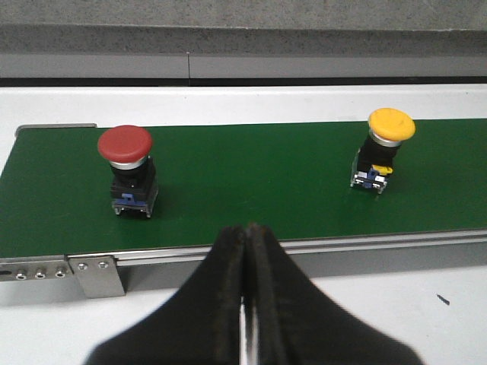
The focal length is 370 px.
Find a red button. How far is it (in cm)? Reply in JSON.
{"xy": [124, 144], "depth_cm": 27.2}
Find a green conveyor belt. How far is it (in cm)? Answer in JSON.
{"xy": [279, 176], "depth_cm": 35.9}
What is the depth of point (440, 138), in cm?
41.1
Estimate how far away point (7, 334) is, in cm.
31.0
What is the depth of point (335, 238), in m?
0.317
